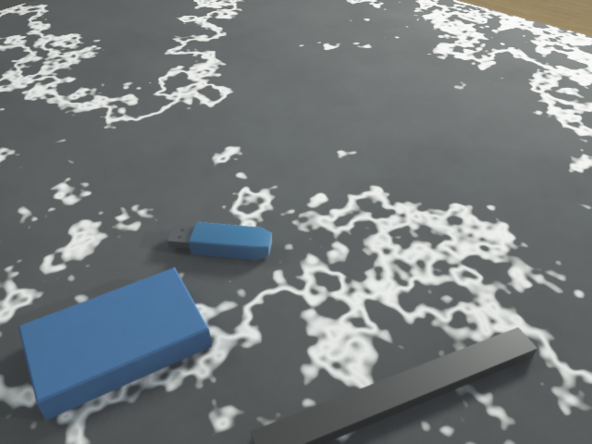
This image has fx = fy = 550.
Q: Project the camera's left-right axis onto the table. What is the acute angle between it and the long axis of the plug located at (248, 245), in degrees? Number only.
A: 7
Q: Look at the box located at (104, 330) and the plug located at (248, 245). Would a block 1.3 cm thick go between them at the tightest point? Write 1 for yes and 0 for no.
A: 1
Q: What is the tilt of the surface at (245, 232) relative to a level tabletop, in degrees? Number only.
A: 0
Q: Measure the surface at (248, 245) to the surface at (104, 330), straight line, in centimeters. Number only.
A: 7.8
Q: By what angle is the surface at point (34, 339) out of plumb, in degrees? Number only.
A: 90
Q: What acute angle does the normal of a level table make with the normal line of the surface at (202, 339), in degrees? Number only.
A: 90
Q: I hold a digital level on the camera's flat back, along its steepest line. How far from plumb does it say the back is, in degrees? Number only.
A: 42
